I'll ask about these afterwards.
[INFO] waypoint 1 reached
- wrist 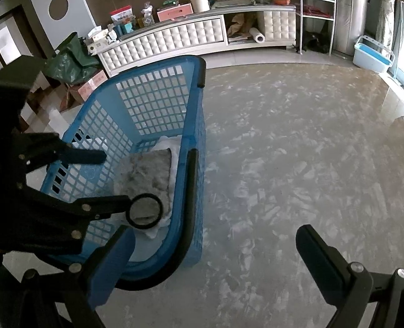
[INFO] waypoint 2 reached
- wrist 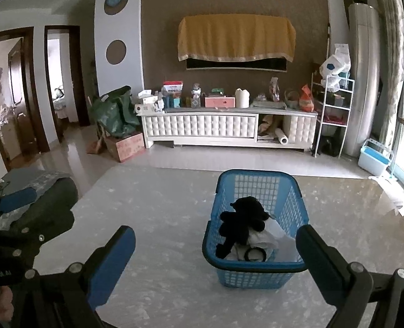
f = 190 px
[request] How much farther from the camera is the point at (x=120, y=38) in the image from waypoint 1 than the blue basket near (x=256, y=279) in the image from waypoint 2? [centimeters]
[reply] 95.9
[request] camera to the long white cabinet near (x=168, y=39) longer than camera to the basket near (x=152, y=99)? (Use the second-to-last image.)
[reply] yes
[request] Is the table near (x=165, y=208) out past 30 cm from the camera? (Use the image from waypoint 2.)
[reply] yes
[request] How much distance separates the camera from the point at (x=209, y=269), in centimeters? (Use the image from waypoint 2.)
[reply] 34.7
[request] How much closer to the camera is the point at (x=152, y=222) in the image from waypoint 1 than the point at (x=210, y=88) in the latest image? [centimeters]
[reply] 162.0
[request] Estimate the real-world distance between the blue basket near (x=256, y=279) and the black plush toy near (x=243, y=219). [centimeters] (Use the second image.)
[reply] 12.2
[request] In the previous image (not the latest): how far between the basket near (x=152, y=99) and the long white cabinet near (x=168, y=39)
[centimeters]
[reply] 134.7
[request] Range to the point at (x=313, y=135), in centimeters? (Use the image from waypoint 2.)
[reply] 157.5
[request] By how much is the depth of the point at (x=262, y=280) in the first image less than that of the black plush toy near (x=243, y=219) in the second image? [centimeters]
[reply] 18.2
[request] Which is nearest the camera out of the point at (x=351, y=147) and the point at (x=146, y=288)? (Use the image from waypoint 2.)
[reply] point at (x=146, y=288)
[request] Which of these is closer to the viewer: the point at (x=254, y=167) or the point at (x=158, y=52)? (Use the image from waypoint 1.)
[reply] point at (x=254, y=167)
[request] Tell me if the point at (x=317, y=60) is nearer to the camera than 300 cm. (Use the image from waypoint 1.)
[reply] yes
